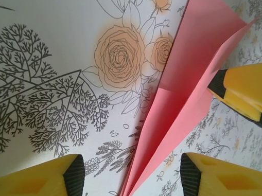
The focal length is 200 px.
To line the gripper up with the printed orange rose seen at (119, 58) in its own frame, it must move 0.035 m up.
With respect to the gripper tips, the lateral displacement of the printed orange rose seen at (119, 58) is 0.008 m to the left.
